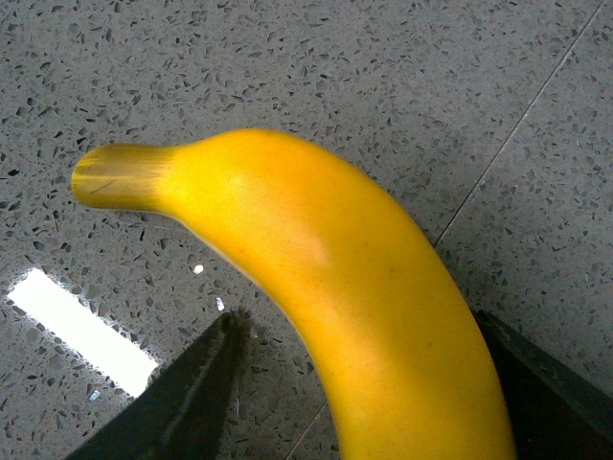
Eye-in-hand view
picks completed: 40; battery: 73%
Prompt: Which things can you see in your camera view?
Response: I can see a yellow banana, dark gripper fingers and a grey speckled surface with a thin seam.

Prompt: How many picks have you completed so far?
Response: I have completed 40 picks so far.

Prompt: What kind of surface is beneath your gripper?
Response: A grey speckled tile floor

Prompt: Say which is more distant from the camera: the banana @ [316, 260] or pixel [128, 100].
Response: Pixel [128, 100].

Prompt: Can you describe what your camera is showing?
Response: A smooth yellow banana is seen up close between dark, blurry gripper fingers, above a grey speckled surface with a bright streak of reflected light.

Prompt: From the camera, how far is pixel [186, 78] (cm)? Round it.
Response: About 12 cm.

